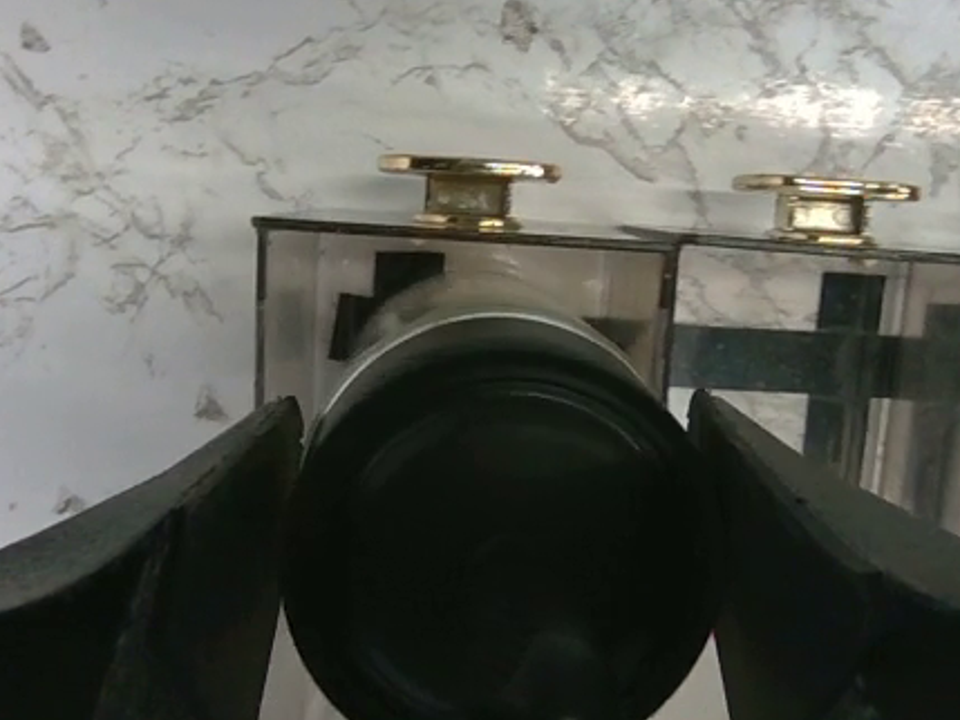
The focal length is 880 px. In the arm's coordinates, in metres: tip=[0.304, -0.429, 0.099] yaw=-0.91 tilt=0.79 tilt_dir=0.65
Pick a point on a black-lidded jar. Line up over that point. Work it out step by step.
Black-lidded jar: pixel (497, 595)
Going straight down, the gripper lands at: (495, 419)
Offset right in the picture ≈ 0.000 m
Offset up in the picture ≈ -0.014 m
Picture right, in the arm's axes = (cos(yaw), sin(yaw)) = (cos(-0.91), sin(-0.91)) = (0.614, -0.790)
Picture up, in the arm's axes = (-sin(yaw), cos(yaw)) = (0.790, 0.614)
Move = offset right × picture right + offset up × picture up = 0.000 × (0.614, -0.790) + (-0.014) × (0.790, 0.614) = (-0.011, -0.009) m
Target = tip + move = (0.304, -0.429) + (-0.011, -0.009) = (0.293, -0.438) m
Distance to move = √((-0.011)² + (-0.009)²) = 0.014 m
Lined up before the move (within 0.02 m)? 0.014 < 0.02, so yes
